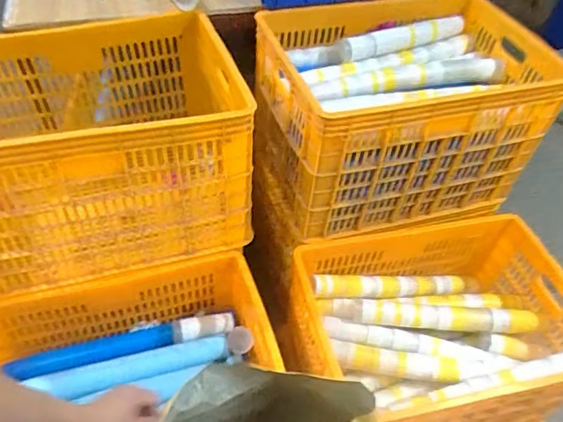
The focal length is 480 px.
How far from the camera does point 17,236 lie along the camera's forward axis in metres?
0.935

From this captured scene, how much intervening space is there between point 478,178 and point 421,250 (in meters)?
0.232

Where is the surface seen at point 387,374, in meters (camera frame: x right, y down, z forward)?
(0.255, 0.396, 1.167)

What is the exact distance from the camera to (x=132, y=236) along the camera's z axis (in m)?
1.086

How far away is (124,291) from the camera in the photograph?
112.5 centimetres

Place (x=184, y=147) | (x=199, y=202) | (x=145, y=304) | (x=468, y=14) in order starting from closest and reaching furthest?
(x=184, y=147)
(x=199, y=202)
(x=145, y=304)
(x=468, y=14)

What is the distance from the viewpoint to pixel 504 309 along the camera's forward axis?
1239mm

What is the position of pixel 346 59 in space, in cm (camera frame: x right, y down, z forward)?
(16.6, -39.1, 126.9)

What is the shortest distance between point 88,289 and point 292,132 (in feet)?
1.933

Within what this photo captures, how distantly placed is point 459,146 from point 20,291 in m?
1.033

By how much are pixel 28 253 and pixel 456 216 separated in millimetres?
1055

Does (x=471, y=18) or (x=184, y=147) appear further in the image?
(x=471, y=18)

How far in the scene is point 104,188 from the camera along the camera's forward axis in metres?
0.936

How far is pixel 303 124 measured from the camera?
3.479 feet

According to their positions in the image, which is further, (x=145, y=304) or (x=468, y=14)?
(x=468, y=14)

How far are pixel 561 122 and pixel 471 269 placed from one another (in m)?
1.168

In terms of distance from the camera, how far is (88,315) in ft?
3.745

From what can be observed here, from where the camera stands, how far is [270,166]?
1338mm

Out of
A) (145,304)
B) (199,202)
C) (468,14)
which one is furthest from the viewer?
(468,14)

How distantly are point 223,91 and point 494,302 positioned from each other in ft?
2.862

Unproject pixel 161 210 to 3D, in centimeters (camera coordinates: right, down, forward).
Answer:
(-26.5, -0.1, 106.7)

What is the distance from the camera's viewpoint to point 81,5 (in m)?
1.149

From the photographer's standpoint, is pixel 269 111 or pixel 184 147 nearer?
pixel 184 147
